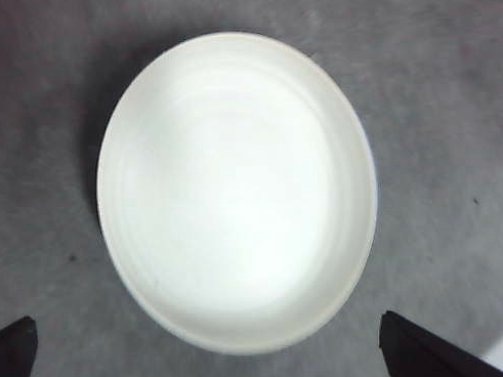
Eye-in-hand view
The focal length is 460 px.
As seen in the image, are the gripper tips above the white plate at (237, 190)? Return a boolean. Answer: False
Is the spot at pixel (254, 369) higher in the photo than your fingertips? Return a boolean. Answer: False
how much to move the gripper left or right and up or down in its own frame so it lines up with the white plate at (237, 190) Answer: Right by 0.017 meters / down by 0.025 meters
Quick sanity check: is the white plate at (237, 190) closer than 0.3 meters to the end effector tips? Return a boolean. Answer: True
